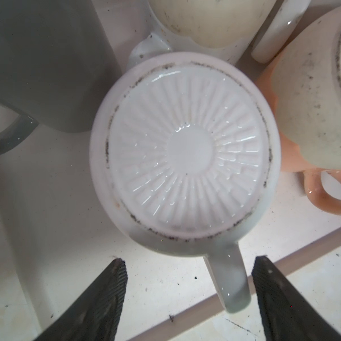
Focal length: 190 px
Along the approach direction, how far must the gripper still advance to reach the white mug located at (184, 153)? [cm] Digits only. 1.6
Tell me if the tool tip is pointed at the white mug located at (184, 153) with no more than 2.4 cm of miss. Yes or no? No
